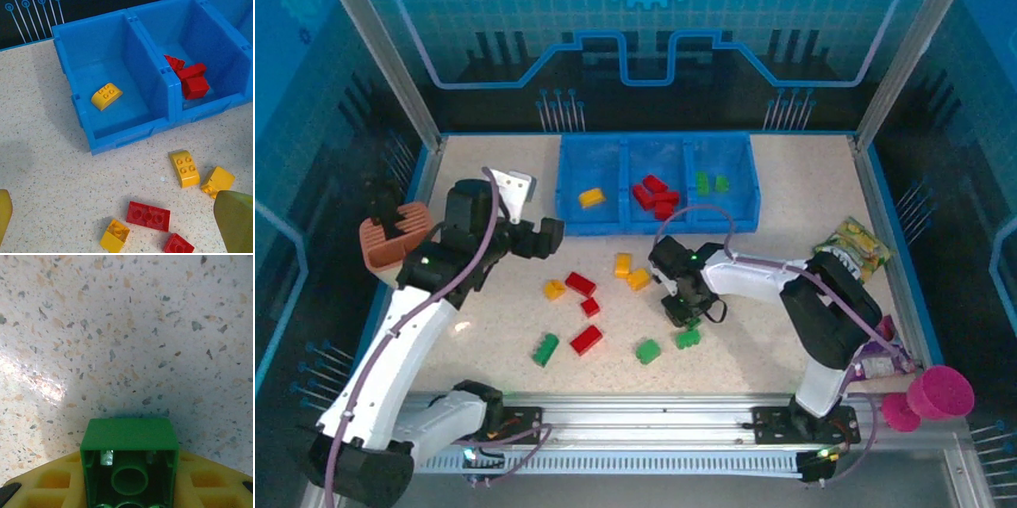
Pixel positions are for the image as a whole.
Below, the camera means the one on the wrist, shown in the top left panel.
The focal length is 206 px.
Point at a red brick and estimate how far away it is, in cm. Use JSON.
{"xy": [148, 215], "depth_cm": 31.7}
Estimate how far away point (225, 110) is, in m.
0.421
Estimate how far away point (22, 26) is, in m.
0.504
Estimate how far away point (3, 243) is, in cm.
32.0
